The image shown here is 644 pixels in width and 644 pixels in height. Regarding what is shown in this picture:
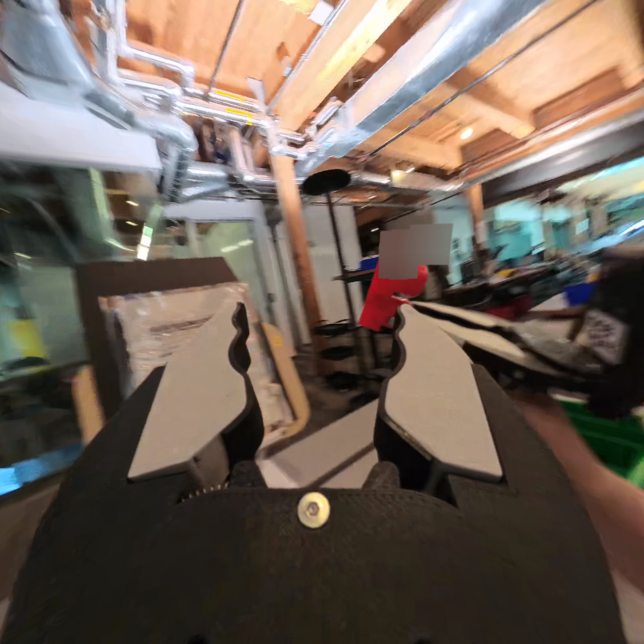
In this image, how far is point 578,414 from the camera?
48.8 cm

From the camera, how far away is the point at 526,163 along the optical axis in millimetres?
4878

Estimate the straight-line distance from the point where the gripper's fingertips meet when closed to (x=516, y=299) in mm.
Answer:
5648

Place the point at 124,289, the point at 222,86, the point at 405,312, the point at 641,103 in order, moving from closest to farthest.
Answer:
the point at 405,312 → the point at 124,289 → the point at 222,86 → the point at 641,103

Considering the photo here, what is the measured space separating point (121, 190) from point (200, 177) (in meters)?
1.195

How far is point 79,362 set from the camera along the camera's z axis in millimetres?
4642

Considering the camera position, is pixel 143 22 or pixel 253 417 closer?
pixel 253 417

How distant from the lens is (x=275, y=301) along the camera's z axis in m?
4.486

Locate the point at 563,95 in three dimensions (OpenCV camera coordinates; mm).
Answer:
(3865, -3629, 4321)

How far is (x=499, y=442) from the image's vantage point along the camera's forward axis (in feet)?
0.216

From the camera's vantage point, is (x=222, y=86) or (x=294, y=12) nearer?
(x=294, y=12)

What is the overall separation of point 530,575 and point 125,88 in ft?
10.816

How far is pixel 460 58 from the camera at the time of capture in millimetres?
2001

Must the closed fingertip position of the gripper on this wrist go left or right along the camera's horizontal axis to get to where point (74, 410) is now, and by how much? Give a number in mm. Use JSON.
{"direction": "left", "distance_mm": 3165}

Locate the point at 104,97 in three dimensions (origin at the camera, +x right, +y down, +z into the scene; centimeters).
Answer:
(-161.0, -165.9, 199.6)

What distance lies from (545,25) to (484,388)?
484.6 cm

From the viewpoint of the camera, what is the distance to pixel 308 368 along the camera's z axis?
3946 mm

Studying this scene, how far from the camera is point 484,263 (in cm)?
447.4

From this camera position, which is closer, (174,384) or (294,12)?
(174,384)

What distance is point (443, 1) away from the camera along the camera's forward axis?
2429 mm

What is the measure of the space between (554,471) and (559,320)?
6.544ft

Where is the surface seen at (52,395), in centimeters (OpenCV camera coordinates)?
(-337.5, 91.8, 338.3)

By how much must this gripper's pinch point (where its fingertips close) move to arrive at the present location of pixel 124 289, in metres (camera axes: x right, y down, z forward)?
(-0.363, -0.051, 0.355)

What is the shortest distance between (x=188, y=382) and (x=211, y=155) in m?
4.181

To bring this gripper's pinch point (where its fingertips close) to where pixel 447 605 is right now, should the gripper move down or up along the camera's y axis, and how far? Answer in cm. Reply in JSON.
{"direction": "down", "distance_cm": 5.0}

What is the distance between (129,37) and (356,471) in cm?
363.9

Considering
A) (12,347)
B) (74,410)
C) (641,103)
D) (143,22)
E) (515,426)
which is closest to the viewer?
(515,426)
